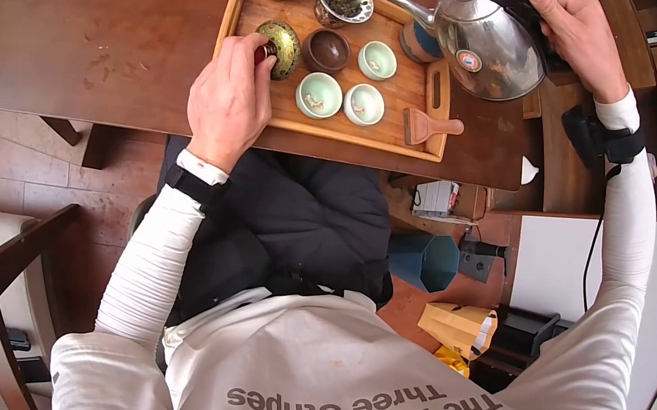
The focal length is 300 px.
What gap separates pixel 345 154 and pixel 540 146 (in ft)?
4.806

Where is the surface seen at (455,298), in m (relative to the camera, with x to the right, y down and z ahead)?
(0.701, 0.525, 1.503)

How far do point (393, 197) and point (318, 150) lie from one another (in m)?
0.672

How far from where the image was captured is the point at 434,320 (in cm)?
133.1

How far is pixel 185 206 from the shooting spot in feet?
0.893

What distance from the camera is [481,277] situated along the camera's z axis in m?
1.563

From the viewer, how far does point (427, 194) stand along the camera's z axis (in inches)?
39.33

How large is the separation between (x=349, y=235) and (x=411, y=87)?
26.7cm

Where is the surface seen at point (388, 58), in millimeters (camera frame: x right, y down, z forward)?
(90, -215, 402)

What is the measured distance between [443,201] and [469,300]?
953 millimetres

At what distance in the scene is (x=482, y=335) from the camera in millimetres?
1289

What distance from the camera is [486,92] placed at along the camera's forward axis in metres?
0.323

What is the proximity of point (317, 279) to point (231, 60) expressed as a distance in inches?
14.02

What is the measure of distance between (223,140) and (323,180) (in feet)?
0.994

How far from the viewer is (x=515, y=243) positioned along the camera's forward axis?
1.720m

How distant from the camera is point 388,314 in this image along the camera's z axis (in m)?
1.266

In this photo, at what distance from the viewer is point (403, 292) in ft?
4.267

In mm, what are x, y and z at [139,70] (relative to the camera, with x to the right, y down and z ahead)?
(-226, -155, 279)
